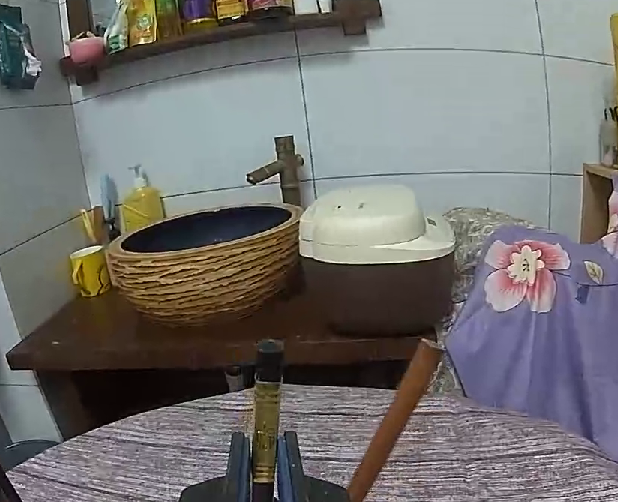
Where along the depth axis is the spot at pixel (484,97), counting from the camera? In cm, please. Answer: Roughly 101.6 cm from the viewpoint.
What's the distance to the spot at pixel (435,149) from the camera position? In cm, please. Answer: 106.3 cm from the camera.
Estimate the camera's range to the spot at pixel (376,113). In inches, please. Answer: Its depth is about 41.4 in.
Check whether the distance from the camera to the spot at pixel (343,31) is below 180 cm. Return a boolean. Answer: True
